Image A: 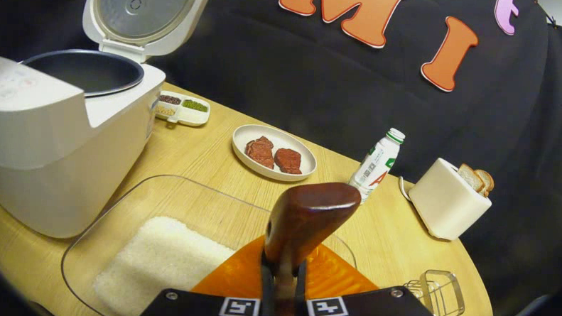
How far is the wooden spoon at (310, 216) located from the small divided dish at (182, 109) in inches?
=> about 21.0 inches
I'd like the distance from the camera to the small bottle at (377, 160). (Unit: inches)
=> about 16.3 inches
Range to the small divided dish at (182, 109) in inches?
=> about 20.4 inches
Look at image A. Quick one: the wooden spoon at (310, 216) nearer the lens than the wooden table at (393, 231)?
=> yes
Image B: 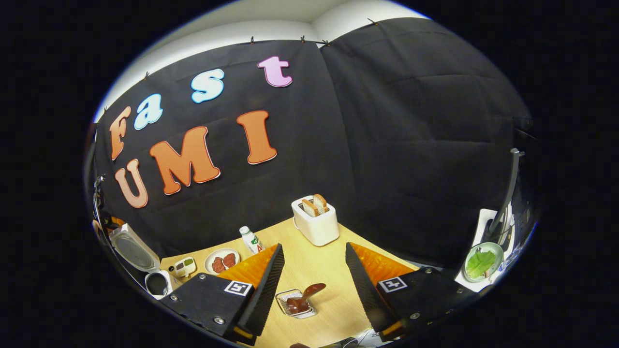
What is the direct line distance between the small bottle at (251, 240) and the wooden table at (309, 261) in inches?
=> about 9.0 inches
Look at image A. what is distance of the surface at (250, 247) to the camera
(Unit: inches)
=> about 4.9 inches
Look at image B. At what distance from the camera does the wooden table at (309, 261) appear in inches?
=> about 19.4 inches
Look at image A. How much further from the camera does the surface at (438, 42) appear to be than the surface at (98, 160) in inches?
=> about 14.4 inches
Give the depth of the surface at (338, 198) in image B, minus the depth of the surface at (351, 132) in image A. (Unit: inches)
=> 14.0 inches
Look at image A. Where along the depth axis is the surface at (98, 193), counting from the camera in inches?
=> about 6.8 inches
